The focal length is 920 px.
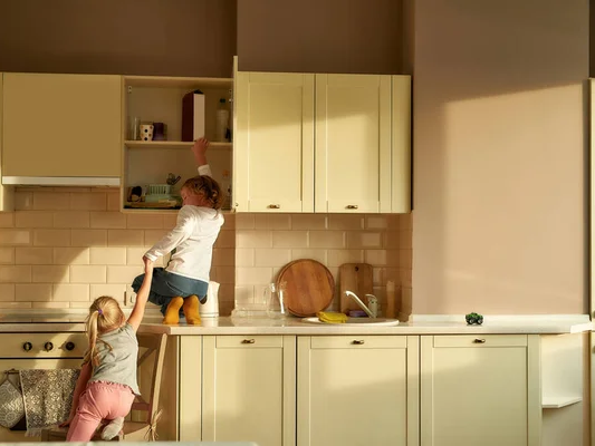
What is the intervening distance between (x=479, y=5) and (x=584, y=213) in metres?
1.25

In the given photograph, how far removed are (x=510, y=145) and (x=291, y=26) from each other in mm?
1393

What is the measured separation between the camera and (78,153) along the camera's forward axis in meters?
4.95

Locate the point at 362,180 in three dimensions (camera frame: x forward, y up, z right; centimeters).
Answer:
(491, 23, 35)

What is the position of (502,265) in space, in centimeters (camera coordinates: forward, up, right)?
(486, -23, 109)

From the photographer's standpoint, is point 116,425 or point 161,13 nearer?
point 116,425

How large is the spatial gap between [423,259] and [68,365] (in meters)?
1.93

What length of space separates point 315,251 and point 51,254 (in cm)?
151

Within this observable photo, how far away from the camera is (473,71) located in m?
4.89

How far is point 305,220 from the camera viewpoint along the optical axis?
525cm

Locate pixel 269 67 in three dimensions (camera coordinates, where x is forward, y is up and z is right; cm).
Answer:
(513, 87, -16)

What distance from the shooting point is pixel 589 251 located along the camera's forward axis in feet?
16.0

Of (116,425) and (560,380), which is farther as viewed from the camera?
(560,380)

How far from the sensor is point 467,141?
4871mm

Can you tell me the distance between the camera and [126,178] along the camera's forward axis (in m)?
5.21

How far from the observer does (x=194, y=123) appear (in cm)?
508

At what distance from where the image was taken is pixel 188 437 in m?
4.56

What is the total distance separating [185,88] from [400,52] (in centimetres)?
125

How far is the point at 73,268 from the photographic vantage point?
5.26 meters

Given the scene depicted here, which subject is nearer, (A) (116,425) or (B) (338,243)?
(A) (116,425)

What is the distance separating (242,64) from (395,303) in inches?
62.8
